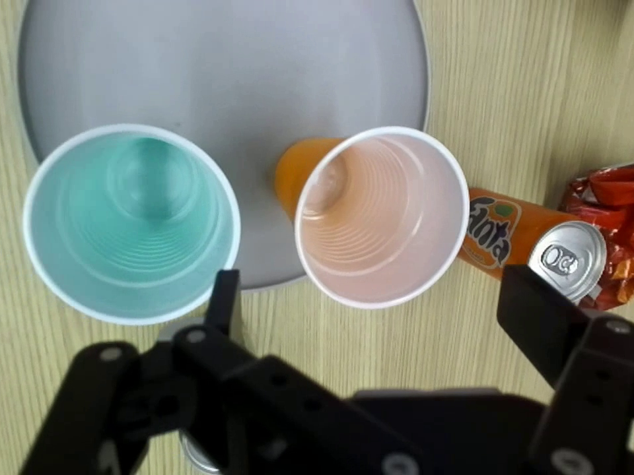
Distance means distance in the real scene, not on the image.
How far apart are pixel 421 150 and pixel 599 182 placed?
0.706ft

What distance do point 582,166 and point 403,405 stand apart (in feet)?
1.253

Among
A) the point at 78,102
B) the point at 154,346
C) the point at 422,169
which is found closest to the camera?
the point at 154,346

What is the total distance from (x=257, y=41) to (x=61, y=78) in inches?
4.93

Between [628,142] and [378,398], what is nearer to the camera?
[378,398]

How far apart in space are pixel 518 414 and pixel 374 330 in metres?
0.312

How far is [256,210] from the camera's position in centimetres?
34.6

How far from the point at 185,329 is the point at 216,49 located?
24.3 cm

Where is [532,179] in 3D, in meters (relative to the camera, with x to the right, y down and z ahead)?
(0.171, -0.046, 0.403)

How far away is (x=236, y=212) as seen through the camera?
0.701 ft

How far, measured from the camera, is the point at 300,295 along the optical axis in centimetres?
37.7

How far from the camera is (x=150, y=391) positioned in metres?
0.108

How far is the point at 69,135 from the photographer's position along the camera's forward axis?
0.296 meters

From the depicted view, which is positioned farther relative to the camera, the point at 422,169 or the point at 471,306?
the point at 471,306

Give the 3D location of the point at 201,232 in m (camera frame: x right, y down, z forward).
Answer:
(-0.068, -0.003, 0.279)

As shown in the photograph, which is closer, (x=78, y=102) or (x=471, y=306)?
(x=78, y=102)

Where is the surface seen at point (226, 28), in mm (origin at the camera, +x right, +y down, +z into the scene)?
(-59, -135, 307)

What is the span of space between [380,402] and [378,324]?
309 millimetres

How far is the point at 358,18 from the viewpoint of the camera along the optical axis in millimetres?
328

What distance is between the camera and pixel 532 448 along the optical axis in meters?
0.077

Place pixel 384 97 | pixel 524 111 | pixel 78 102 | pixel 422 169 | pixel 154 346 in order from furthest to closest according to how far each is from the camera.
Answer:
1. pixel 524 111
2. pixel 384 97
3. pixel 78 102
4. pixel 422 169
5. pixel 154 346

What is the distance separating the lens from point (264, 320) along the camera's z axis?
1.227 feet

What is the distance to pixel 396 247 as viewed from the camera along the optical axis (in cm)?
28.7
